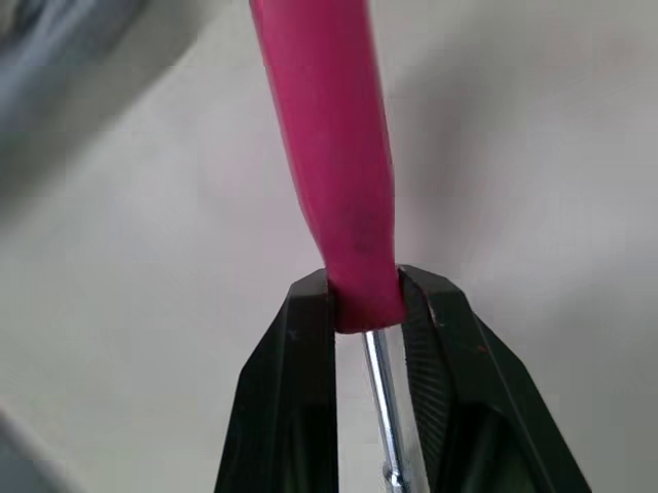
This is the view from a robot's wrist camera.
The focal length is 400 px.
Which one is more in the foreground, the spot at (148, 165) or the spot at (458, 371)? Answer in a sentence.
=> From the camera's viewpoint, the closer of the spot at (148, 165) and the spot at (458, 371) is the spot at (458, 371).
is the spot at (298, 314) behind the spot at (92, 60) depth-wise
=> No
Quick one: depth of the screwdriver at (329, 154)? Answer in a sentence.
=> From where the picture was taken, the screwdriver at (329, 154) is about 7 centimeters away.
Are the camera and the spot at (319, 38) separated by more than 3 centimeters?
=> Yes
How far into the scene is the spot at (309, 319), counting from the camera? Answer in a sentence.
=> From the lens, the spot at (309, 319) is about 7 centimeters away.
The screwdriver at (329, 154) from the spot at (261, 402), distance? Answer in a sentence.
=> Measured point to point, the screwdriver at (329, 154) and the spot at (261, 402) are 4 centimeters apart.
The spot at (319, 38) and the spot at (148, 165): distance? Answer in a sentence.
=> As the crow flies, the spot at (319, 38) to the spot at (148, 165) is 8 centimeters.
